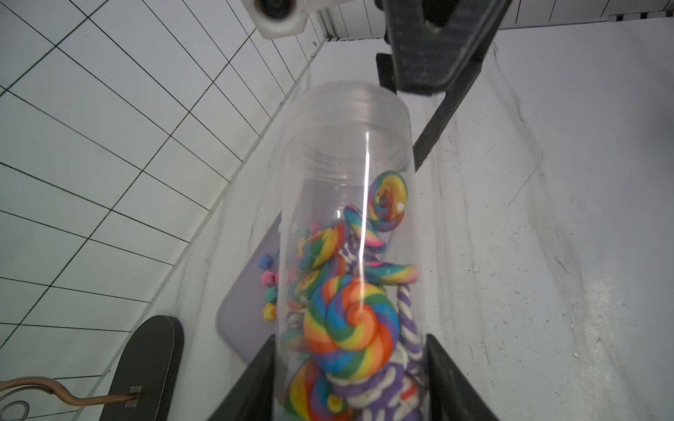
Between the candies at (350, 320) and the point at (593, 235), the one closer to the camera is the candies at (350, 320).
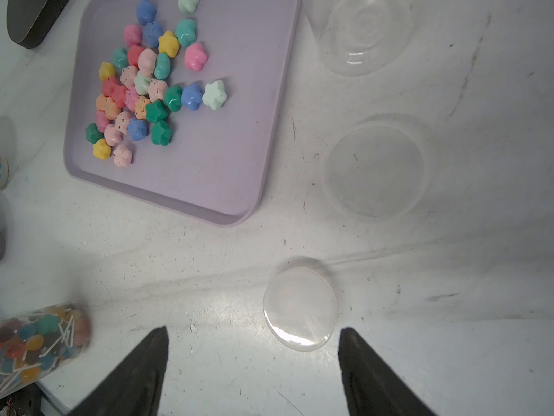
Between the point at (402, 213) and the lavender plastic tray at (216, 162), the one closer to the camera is the point at (402, 213).
